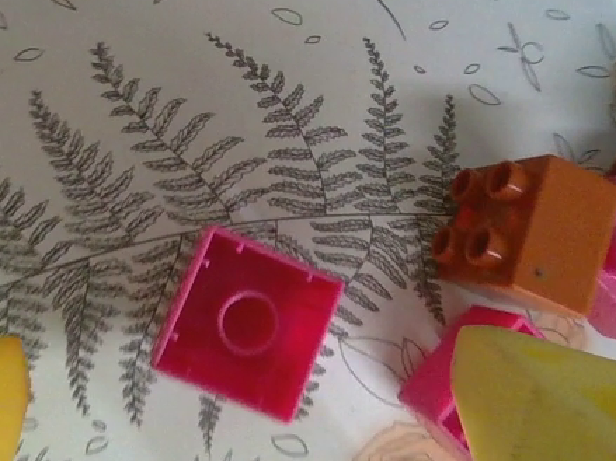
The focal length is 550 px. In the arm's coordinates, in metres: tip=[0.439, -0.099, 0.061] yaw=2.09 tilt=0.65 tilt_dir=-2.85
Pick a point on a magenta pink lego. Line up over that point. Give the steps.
Magenta pink lego: at (244, 329)
Spot straight below the gripper: (222, 341)
Error right in the picture: about 0.005 m
Error up in the picture: about 0.002 m
Picture right, in the arm's axes = (cos(yaw), sin(yaw)) = (cos(2.09), sin(2.09)) = (-0.496, 0.868)
Picture up, in the arm's axes = (-sin(yaw), cos(yaw)) = (-0.868, -0.496)
Move = error right * picture right + error up * picture up = 0.005 * (-0.496, 0.868) + 0.002 * (-0.868, -0.496) = (-0.004, 0.003) m
Goal = tip + move = (0.439, -0.099) + (-0.004, 0.003) = (0.435, -0.096) m
Length of the move = sqrt((-0.004)^2 + 0.003^2) = 0.005 m
Lined up to begin with (within 0.02 m)? 0.005 < 0.02, so yes
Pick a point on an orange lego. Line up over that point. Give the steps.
Orange lego: at (528, 236)
Spot straight below the gripper: (222, 341)
Error right in the picture: about 0.064 m
Error up in the picture: about 0.021 m
Picture right, in the arm's axes = (cos(yaw), sin(yaw)) = (cos(2.09), sin(2.09)) = (-0.496, 0.868)
Picture up, in the arm's axes = (-sin(yaw), cos(yaw)) = (-0.868, -0.496)
Move = error right * picture right + error up * picture up = 0.064 * (-0.496, 0.868) + 0.021 * (-0.868, -0.496) = (-0.050, 0.045) m
Goal = tip + move = (0.439, -0.099) + (-0.050, 0.045) = (0.389, -0.054) m
Length of the move = sqrt((-0.050)^2 + 0.045^2) = 0.067 m
Lined up to begin with (within 0.02 m)? 0.067 >= 0.02, so no
